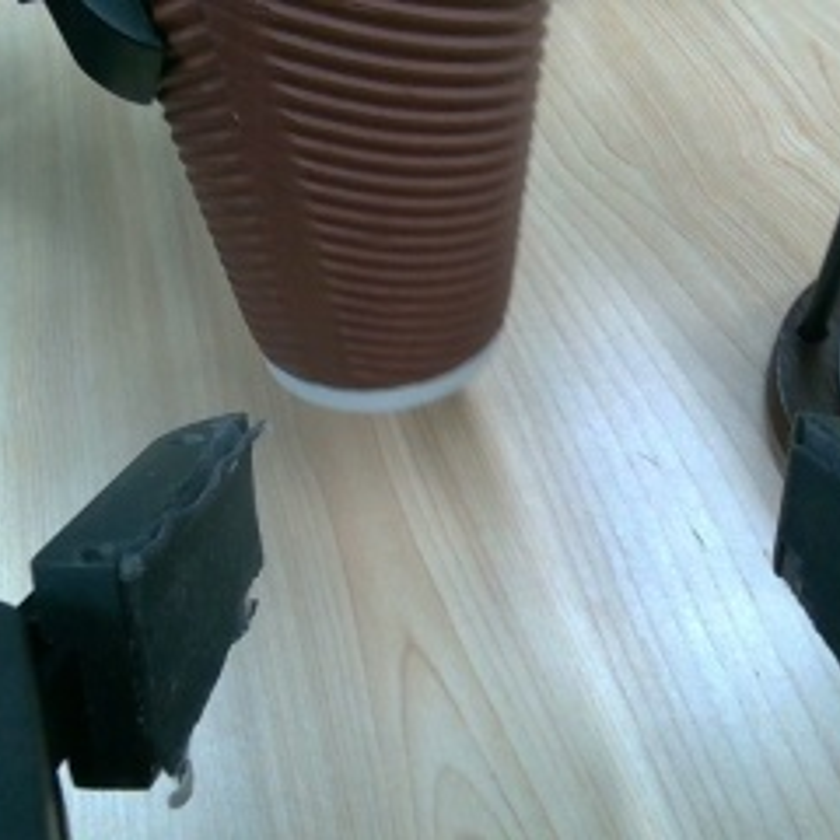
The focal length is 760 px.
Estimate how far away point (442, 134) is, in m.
0.127
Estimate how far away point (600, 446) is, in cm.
21.7
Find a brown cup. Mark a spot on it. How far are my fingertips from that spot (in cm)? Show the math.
Where the fingertips would meet: pixel (516, 463), depth ≈ 11.2 cm
Brown cup: pixel (355, 194), depth ≈ 13.1 cm
Forward = object depth - fingertip depth = 13.1 - 11.2 = 1.9 cm
Right of the fingertips ≈ -2.6 cm
Down from the fingertips ≈ -4.5 cm
Total distance = √(forward² + right² + down²) = √(1.9² + (-2.6)² + (-4.5)²) = 5.5 cm
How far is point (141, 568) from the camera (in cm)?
6.5
